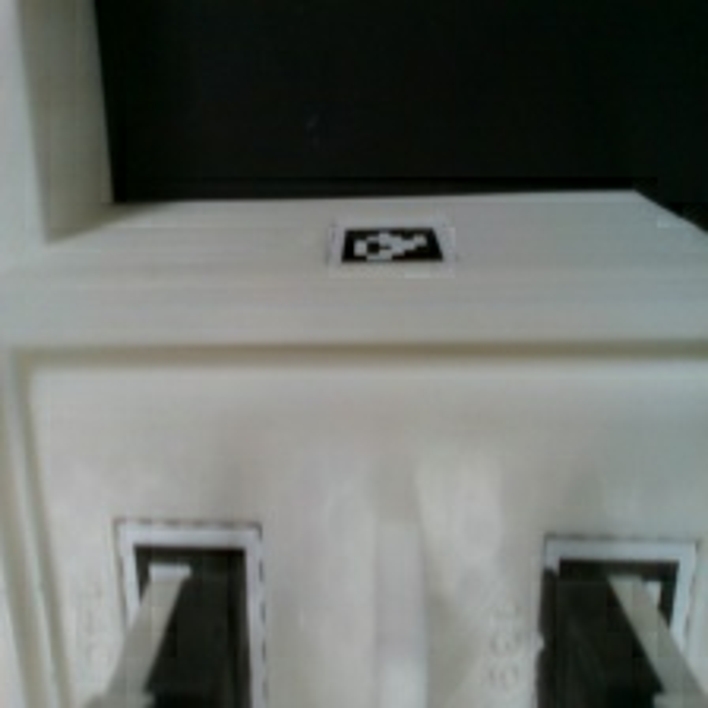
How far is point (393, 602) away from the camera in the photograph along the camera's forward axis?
0.284 feet

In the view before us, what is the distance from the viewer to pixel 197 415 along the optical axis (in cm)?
8.3

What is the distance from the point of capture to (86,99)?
0.119m

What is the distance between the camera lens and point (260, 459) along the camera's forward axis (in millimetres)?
83

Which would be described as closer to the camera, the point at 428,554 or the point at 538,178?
the point at 428,554

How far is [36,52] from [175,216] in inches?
1.27

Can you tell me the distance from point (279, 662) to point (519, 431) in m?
0.047

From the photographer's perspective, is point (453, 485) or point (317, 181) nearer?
point (453, 485)

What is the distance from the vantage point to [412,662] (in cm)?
8.9

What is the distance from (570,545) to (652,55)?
0.264 feet

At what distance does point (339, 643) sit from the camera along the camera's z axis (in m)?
0.089

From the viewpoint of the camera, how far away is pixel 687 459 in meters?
0.079

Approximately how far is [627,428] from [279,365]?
2.18 inches

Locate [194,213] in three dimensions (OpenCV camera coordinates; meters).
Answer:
(-0.040, -0.018, 0.120)

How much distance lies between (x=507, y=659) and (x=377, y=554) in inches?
1.00

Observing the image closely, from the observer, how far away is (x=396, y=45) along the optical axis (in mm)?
124

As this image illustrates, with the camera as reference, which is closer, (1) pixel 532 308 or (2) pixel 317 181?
(1) pixel 532 308

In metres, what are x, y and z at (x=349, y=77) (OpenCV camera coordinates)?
(-0.002, -0.038, 0.126)

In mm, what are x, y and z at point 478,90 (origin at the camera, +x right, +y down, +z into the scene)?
(30, -36, 126)

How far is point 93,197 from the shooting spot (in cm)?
12.1

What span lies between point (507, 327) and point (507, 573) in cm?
2.4
